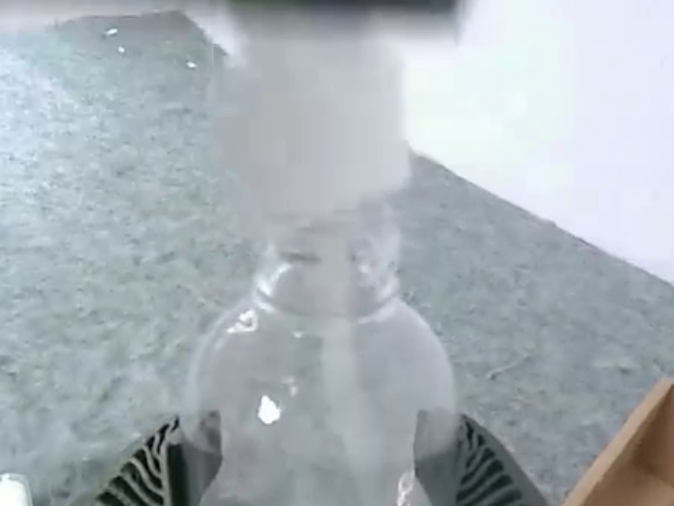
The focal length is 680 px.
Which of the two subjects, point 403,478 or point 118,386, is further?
point 118,386

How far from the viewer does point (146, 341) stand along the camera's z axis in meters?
0.346

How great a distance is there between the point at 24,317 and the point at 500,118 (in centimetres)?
34.3

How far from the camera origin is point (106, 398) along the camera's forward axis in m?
0.314

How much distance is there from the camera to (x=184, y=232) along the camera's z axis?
0.420 m

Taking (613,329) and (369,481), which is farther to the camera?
(613,329)

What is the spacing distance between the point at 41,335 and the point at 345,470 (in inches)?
10.66

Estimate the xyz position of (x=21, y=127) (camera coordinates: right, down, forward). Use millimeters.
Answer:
(-219, -87, 483)

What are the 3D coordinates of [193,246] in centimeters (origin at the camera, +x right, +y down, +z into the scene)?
(-8.7, -0.4, 41.1)

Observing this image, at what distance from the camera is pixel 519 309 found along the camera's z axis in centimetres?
42.1

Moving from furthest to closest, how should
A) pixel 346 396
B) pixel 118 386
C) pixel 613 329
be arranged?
pixel 613 329 > pixel 118 386 > pixel 346 396

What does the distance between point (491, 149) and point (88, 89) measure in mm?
315

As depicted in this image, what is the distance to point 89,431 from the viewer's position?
0.981 ft

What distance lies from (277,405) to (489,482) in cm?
3.5

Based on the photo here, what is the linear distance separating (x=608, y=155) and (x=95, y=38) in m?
0.441

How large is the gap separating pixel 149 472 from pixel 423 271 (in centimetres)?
34.8

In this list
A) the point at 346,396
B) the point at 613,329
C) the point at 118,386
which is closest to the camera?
the point at 346,396

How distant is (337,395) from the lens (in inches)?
4.24

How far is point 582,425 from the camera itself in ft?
1.167

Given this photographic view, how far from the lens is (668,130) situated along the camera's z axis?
0.426 m

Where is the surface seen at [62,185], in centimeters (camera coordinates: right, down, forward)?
(-17.4, -4.2, 43.7)

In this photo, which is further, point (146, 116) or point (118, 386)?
point (146, 116)

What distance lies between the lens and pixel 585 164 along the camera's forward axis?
470mm
